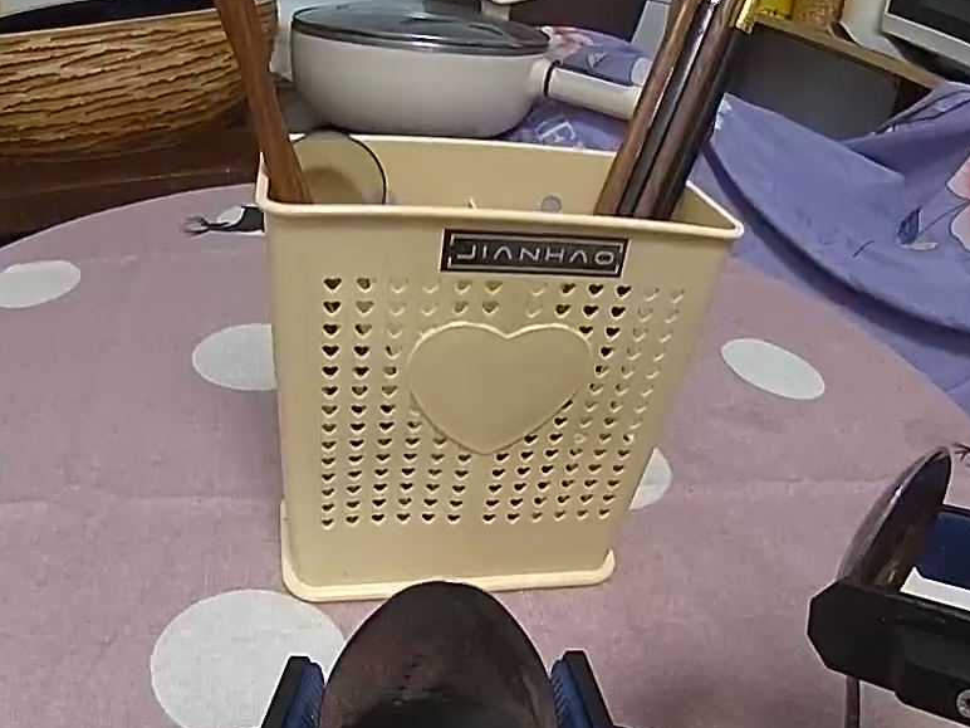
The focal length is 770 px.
**Question:** What is the distance between the camera and the cream perforated holder at x=480, y=347 in cm? Tell me briefly.
**Answer:** Depth: 22.4 centimeters.

**Question:** Before I do anything, I need to know how wide the cream perforated holder at x=480, y=347 is. Answer in cm. Tell me briefly.
**Answer:** About 13.1 centimeters.

**Question:** distance camera the all-metal spoon at x=439, y=698
Answer in cm. Tell me briefly.
**Answer:** Around 11.1 centimeters.

